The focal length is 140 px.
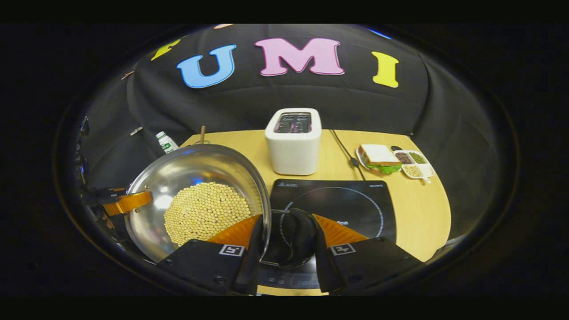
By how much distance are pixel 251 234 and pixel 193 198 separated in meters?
0.164

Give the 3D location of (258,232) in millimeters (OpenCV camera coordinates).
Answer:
(-22, 58, 99)

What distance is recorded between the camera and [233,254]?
0.192 ft

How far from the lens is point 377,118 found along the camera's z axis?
50.7cm

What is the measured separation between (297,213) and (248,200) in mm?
83

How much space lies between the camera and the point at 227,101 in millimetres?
573

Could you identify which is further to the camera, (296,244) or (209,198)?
(209,198)

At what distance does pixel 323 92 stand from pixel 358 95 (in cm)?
17.2

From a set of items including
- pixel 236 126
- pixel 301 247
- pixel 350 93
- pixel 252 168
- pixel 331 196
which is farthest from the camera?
pixel 236 126

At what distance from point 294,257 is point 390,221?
8.59 inches

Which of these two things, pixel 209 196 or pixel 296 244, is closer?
pixel 296 244

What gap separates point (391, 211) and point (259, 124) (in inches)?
27.71

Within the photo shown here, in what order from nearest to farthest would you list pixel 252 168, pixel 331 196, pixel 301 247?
pixel 301 247, pixel 252 168, pixel 331 196

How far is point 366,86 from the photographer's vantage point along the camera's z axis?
388mm

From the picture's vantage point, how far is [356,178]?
332mm

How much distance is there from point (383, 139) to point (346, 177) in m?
0.380

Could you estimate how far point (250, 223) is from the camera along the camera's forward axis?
0.115 metres

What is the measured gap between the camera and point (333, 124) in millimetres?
596

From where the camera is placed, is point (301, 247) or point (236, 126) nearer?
point (301, 247)

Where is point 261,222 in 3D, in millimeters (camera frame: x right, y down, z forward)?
(-22, 56, 117)

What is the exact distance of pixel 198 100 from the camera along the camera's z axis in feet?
1.820

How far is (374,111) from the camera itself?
1.592 ft

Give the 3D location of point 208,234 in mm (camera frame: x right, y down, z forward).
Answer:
(-109, 103, 147)
